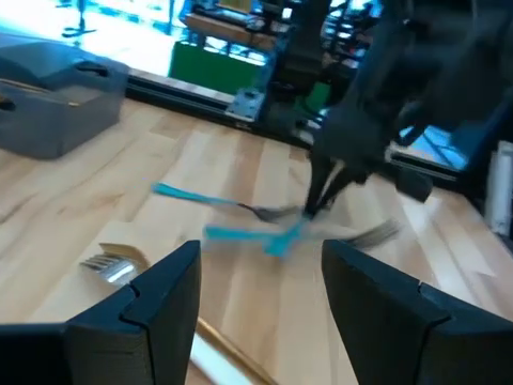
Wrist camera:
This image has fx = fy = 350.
Q1. hmm, the blue handle at (161, 188)... left of my hand or right? Reply in plain English.
A1. From what I can see, left.

Q2. How far should the end effector advance along its axis to be level with the blue handle at (161, 188) in cm? Reply in plain English.
A2. About 28.4 cm, forward only.

